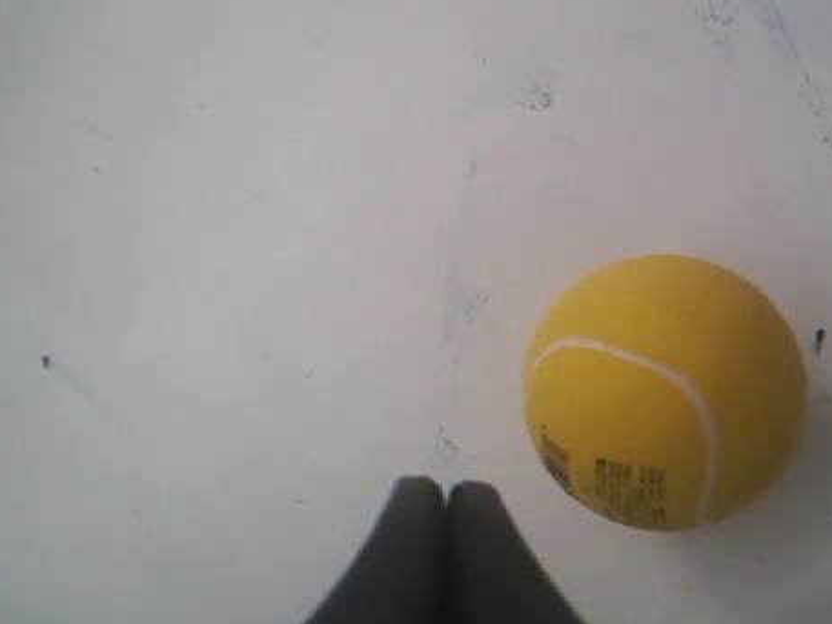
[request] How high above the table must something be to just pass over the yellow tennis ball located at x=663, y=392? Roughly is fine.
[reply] 60 millimetres.
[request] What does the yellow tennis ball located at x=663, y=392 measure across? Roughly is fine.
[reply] 57 millimetres.
